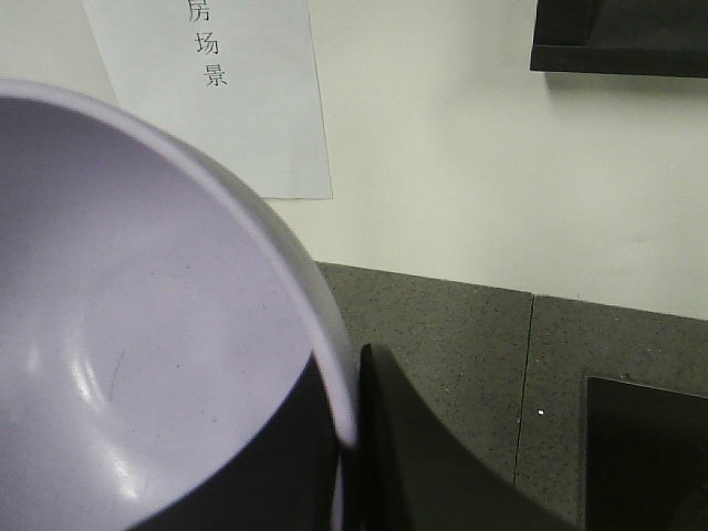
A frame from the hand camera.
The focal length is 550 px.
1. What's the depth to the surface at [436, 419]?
87 millimeters
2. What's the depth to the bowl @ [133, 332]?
160 millimeters
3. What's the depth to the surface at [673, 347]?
565 millimeters
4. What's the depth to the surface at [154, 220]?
144 millimeters
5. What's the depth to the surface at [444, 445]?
79 millimeters
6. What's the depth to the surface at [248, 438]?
151 millimeters
